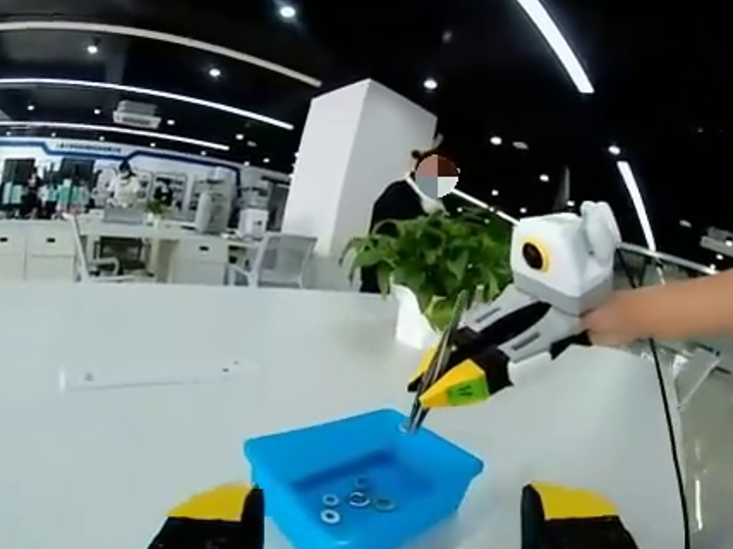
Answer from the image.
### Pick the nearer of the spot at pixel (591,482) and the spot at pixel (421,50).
the spot at pixel (591,482)

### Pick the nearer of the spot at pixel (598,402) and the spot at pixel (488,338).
the spot at pixel (488,338)

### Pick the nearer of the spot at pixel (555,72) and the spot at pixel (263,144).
the spot at pixel (555,72)

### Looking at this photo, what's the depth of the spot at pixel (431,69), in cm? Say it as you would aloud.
three hundred eight centimetres

